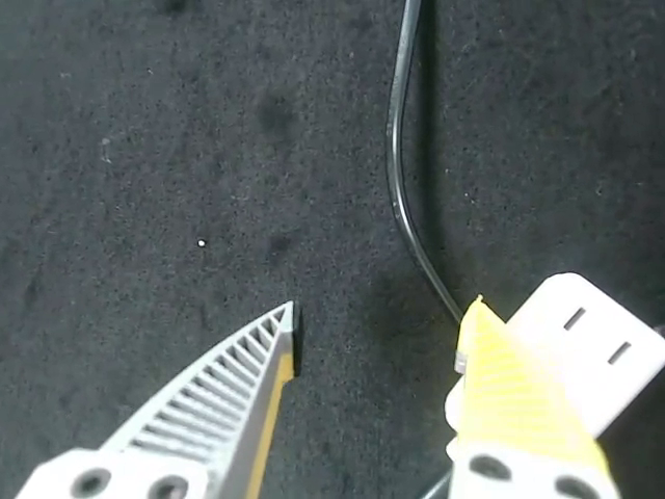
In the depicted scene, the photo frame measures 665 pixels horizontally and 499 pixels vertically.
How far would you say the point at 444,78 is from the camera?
5.90 inches

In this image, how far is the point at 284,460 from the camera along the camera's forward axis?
0.148 m

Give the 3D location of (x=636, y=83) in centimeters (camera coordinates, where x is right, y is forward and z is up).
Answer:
(9.0, 13.5, 4.5)

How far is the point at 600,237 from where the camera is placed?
0.133 meters

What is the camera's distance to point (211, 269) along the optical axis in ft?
0.536

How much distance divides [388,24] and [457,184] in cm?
5.9

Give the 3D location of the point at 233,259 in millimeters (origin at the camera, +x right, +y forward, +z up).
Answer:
(-30, 161, -6)

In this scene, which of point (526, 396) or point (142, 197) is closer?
point (526, 396)

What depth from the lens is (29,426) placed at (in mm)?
175

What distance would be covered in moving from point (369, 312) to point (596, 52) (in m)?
0.102

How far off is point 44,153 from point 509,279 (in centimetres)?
17.9

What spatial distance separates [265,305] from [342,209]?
0.133 feet

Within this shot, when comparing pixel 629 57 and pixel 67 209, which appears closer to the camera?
pixel 629 57

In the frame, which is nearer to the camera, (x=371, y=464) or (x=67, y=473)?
(x=67, y=473)

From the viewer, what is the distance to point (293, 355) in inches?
4.53

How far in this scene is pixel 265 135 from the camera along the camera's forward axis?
0.164 metres

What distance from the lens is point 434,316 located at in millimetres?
142

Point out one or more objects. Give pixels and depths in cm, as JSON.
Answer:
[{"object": "black lead", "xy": [400, 177], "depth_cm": 14.8}]
